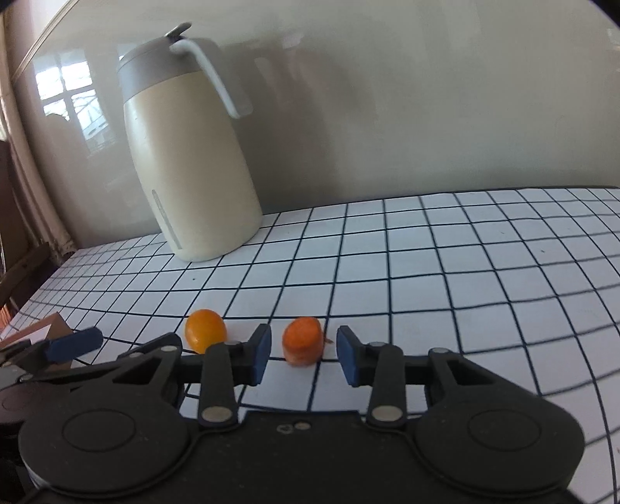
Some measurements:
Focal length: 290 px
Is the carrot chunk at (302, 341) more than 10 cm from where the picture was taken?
yes

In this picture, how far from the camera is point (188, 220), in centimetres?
Close to 30.3 cm.

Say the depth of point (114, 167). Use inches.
17.8 in from the camera.

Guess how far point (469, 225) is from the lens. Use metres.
Around 0.265 m.

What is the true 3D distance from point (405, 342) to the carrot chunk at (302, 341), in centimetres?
Close to 6.9 cm.

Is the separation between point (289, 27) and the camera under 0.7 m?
yes

